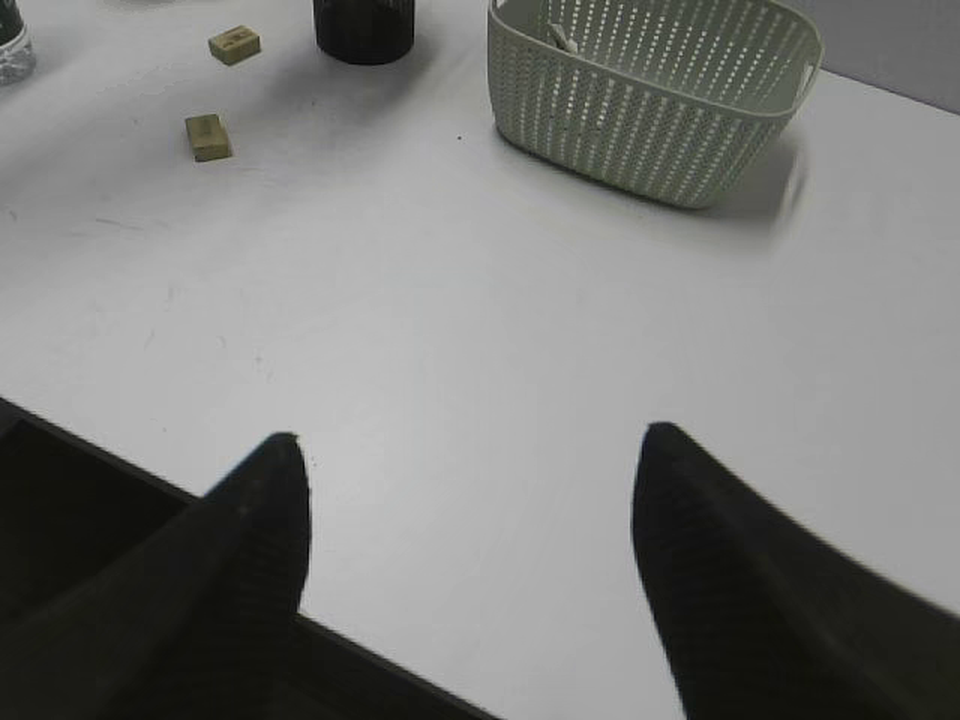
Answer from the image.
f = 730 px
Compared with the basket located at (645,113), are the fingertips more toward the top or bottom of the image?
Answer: bottom
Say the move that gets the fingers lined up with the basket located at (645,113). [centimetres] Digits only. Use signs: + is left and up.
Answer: [-10.9, 1.0]
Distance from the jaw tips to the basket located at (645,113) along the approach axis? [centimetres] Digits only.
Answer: 35.7
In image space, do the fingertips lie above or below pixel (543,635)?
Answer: above
